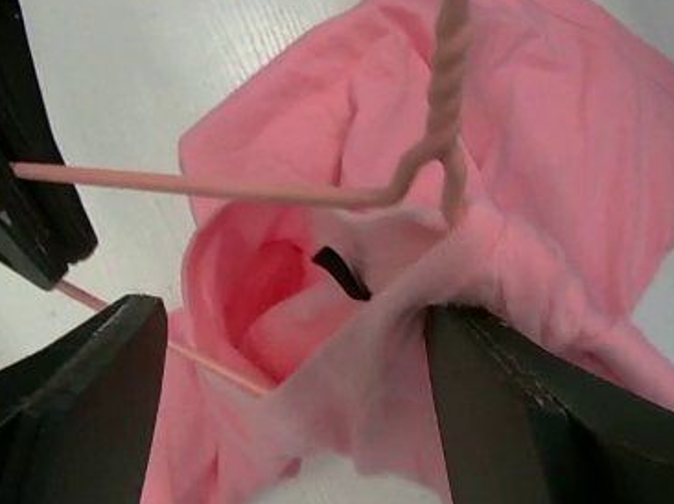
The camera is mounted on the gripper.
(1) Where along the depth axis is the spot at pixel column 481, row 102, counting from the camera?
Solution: Maybe 0.50 m.
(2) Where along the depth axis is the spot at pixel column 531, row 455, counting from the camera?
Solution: Maybe 0.09 m.
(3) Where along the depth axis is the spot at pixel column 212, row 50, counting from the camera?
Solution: Maybe 0.48 m.
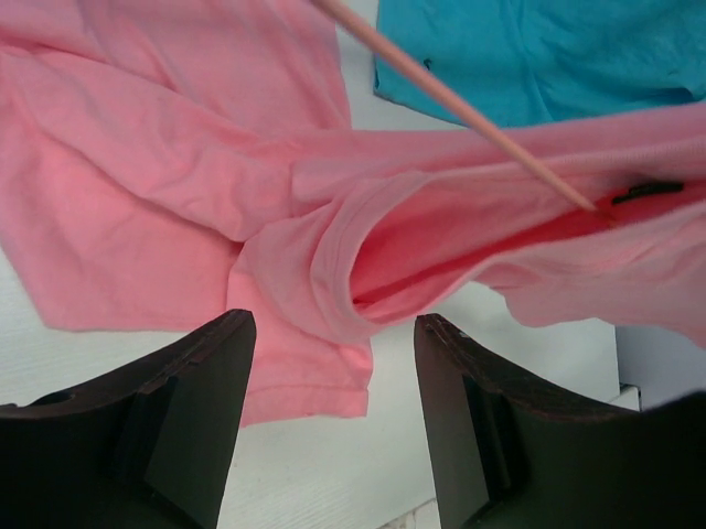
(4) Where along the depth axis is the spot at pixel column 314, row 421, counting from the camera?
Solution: Maybe 0.36 m.
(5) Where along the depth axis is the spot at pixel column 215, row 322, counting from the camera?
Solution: Maybe 0.13 m.
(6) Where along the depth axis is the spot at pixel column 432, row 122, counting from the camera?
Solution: Maybe 0.44 m.
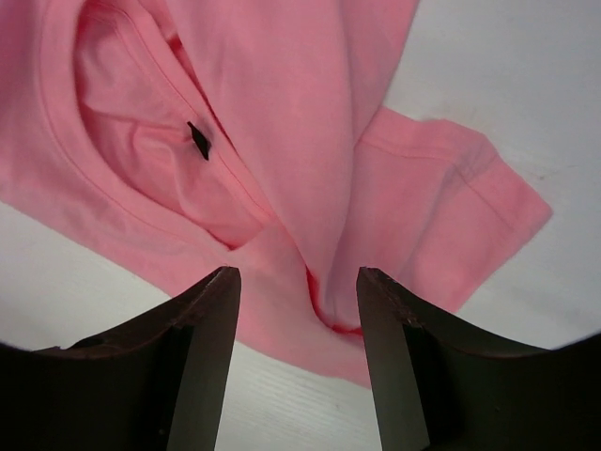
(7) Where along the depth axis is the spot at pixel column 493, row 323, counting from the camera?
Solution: Maybe 0.24 m.
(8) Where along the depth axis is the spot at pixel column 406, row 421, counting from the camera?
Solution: Maybe 0.08 m.
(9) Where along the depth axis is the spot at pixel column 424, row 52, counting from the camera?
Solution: Maybe 0.21 m.
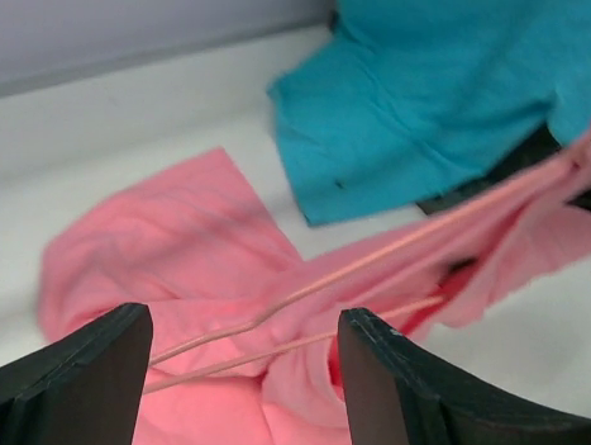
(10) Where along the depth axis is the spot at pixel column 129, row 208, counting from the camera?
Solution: Maybe 0.53 m.
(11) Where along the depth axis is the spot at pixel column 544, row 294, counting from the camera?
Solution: Maybe 0.64 m.
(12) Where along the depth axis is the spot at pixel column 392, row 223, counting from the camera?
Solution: Maybe 0.63 m.
